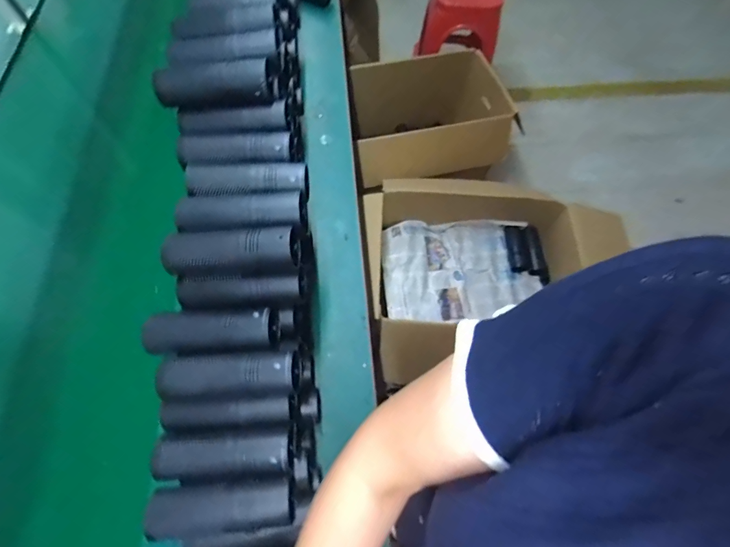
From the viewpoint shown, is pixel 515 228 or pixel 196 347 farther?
pixel 515 228

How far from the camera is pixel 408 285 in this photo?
1219mm

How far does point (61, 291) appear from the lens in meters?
0.774

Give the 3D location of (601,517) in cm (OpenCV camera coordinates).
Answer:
(10.2, 10.5, 16.1)

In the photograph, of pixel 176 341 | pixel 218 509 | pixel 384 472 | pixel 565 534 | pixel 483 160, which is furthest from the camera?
pixel 483 160

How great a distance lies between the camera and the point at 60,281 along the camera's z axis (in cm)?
78.1

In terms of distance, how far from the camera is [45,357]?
0.707m

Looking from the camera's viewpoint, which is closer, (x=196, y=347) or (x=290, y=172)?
(x=196, y=347)

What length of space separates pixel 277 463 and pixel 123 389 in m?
0.526

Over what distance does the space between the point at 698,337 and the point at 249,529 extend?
469 millimetres

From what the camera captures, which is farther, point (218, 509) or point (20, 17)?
point (20, 17)

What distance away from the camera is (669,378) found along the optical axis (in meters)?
0.148

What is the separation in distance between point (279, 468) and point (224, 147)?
43.5 cm

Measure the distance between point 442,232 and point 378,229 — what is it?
0.263 m

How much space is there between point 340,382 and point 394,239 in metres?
0.747

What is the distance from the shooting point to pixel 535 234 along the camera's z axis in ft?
4.288

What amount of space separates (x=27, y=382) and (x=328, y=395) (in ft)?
1.816

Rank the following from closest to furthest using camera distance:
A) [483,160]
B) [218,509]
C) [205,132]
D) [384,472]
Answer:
[384,472] < [218,509] < [205,132] < [483,160]

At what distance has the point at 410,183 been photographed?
1.246m

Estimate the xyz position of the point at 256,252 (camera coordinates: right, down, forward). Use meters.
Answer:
(-0.133, -0.026, 0.457)

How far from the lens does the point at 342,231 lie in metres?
0.761

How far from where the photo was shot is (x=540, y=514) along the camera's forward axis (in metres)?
0.180

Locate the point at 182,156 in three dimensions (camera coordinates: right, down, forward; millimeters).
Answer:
(-262, -168, 535)
